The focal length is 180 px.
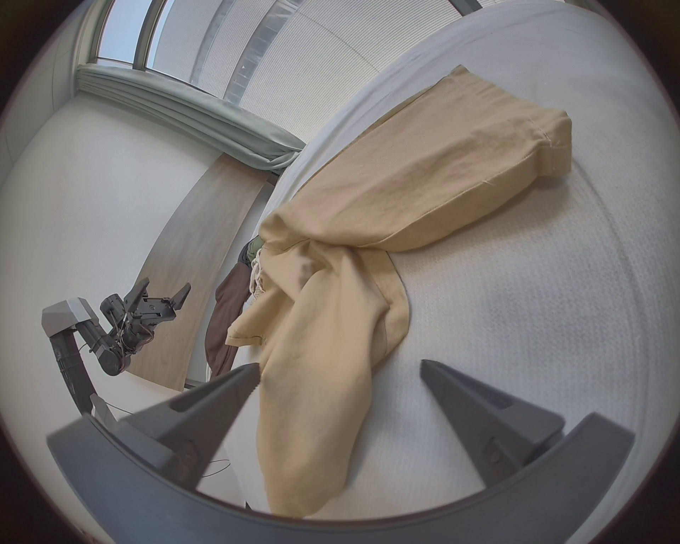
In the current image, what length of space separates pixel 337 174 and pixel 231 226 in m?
1.030

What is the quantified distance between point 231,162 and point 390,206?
143.8cm

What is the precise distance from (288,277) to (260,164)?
50.27 inches

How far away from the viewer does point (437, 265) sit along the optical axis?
0.098 metres

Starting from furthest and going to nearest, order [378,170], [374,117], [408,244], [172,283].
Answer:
[172,283], [374,117], [378,170], [408,244]

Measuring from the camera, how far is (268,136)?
97.5 cm

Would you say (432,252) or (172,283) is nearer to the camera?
(432,252)

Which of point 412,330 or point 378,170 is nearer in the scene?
point 412,330

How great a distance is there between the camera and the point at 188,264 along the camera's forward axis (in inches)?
30.78

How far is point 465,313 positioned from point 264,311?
24.6 cm

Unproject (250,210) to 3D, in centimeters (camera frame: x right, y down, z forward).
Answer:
(-59.3, -40.8, 110.6)

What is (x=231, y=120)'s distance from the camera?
0.837 metres

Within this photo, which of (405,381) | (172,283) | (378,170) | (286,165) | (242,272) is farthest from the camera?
(286,165)

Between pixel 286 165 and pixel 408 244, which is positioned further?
pixel 286 165

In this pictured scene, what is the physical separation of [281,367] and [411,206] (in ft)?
0.387

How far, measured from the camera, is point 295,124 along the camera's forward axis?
0.994 m

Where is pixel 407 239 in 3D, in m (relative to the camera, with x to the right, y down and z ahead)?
(0.040, -0.020, 0.104)

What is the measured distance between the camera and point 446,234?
9.2cm

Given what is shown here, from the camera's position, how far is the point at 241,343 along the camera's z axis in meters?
0.250

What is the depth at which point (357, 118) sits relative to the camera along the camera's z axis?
36.8 cm

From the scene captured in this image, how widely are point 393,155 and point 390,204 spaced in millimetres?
86

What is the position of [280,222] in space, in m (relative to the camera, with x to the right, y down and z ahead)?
(-0.078, -0.065, 0.228)

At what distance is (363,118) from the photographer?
1.082 ft
